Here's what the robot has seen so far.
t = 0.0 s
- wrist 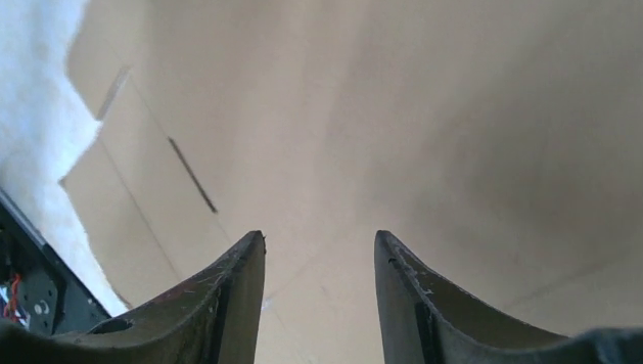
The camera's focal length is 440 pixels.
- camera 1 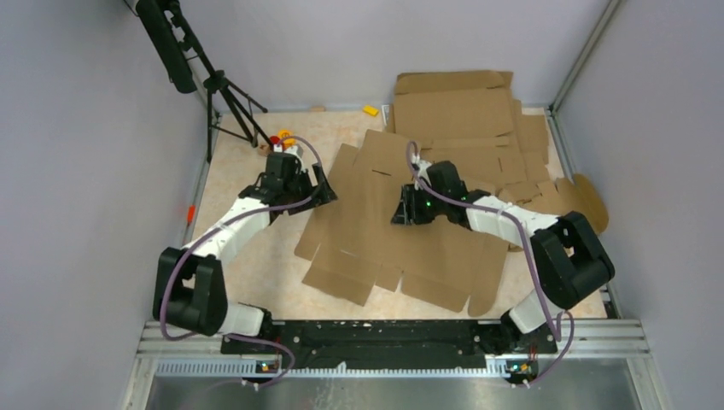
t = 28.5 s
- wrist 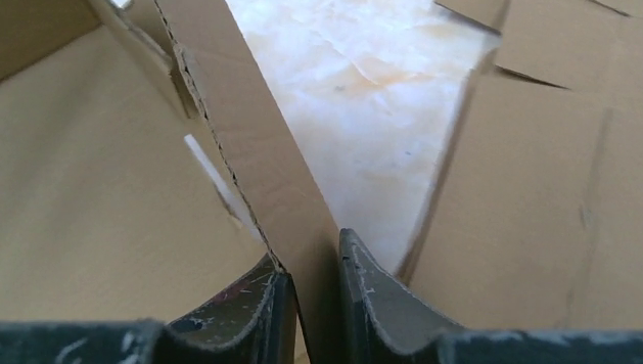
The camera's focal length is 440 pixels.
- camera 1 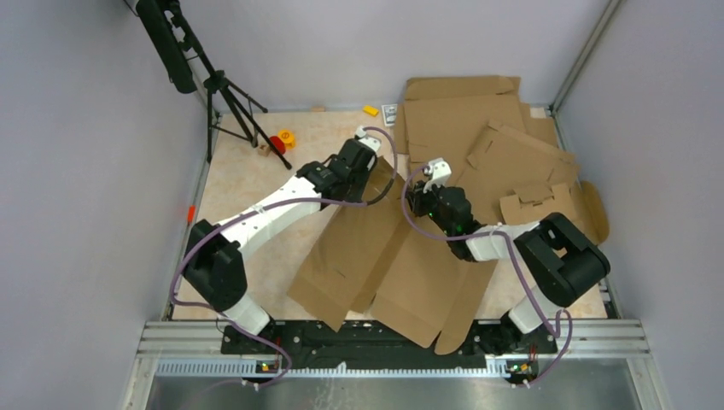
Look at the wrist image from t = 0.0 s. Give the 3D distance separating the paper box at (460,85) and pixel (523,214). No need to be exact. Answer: ~6 centimetres
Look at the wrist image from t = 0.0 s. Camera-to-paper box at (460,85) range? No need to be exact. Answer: ~18 centimetres
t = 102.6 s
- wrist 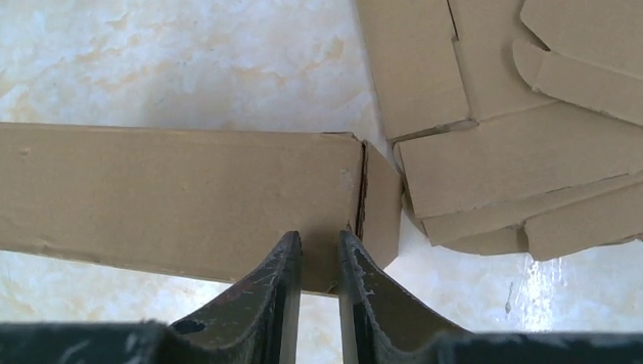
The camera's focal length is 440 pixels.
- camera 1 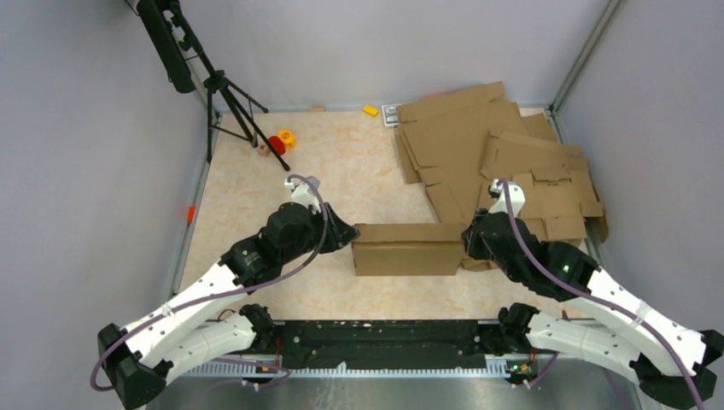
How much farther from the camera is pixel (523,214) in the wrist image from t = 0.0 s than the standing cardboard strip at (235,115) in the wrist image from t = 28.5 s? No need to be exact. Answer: 6 centimetres
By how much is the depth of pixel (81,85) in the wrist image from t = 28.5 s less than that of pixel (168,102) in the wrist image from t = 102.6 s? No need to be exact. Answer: 17 centimetres
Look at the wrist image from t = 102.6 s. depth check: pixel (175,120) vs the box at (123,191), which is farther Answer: Pixel (175,120)
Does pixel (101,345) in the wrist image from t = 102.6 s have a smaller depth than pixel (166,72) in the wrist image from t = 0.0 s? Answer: Yes
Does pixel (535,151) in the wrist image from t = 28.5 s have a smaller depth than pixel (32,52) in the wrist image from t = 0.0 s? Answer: Yes
